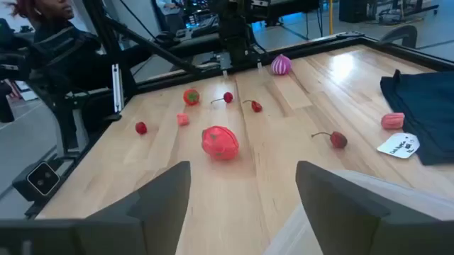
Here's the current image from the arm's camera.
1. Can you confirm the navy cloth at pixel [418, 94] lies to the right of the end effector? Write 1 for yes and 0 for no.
1
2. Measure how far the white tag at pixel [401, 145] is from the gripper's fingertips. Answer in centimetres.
28.6 centimetres
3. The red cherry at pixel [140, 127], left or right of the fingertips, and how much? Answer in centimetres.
left 19.1 centimetres
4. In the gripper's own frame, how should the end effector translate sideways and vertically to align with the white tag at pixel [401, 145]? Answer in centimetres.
right 21.7 centimetres / down 6.8 centimetres
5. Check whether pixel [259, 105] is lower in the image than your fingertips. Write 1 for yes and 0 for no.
0
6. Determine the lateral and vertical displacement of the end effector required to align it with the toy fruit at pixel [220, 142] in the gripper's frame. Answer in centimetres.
left 1.8 centimetres / down 8.1 centimetres
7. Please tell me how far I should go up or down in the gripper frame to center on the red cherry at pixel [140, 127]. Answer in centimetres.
down 11.3 centimetres
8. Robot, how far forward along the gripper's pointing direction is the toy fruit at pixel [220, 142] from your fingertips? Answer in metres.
0.213 metres
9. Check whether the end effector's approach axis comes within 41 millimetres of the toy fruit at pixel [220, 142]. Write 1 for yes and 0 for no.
0
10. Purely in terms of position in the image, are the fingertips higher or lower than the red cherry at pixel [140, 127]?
lower
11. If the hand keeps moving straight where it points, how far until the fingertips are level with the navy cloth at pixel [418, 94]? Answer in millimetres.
269 millimetres
